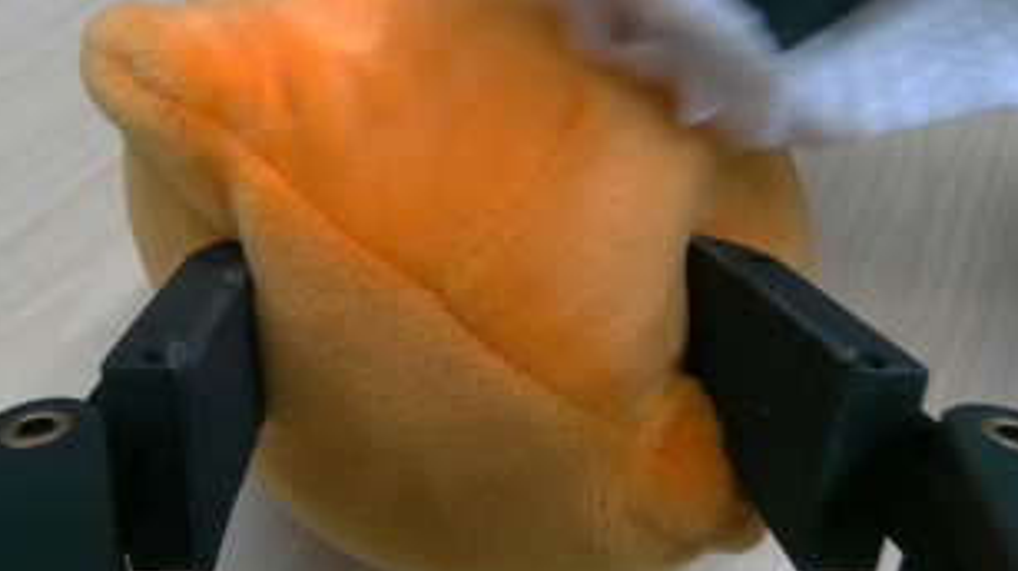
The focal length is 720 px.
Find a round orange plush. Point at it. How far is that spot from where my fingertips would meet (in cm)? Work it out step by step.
Where the fingertips would meet: at (472, 284), depth ≈ 11.4 cm
Round orange plush: at (455, 270), depth ≈ 7.8 cm
Ahead = object depth - fingertip depth = 7.8 - 11.4 = -3.6 cm
Right of the fingertips ≈ -0.5 cm
Down from the fingertips ≈ -0.4 cm
Total distance = √(ahead² + right² + down²) = √((-3.6)² + (-0.5)² + (-0.4)²) = 3.7 cm
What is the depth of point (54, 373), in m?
0.178
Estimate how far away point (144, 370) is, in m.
0.065
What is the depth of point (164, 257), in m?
0.096
